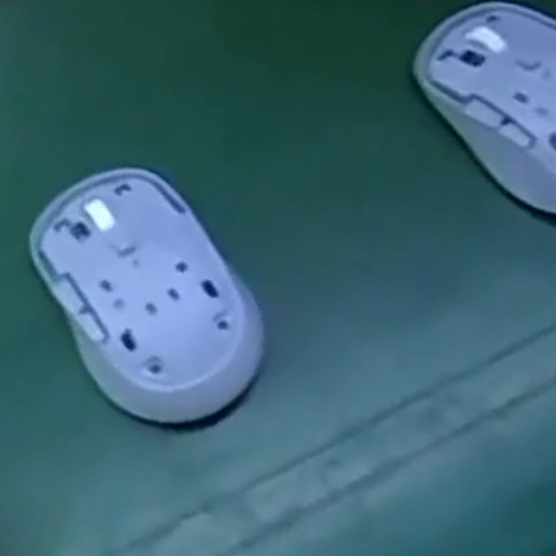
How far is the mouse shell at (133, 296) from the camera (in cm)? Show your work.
Edge pixels: (67, 189), (223, 412)
Real size ≈ 10.0 cm
Size in pixels = √((223 − 67)² + (412 − 189)²) = 272 px
Focal length ≈ 1110 px
Depth = focal length × real size ÷ size in pixels = 1110 × 10.0 ÷ 272 = 40.8 cm
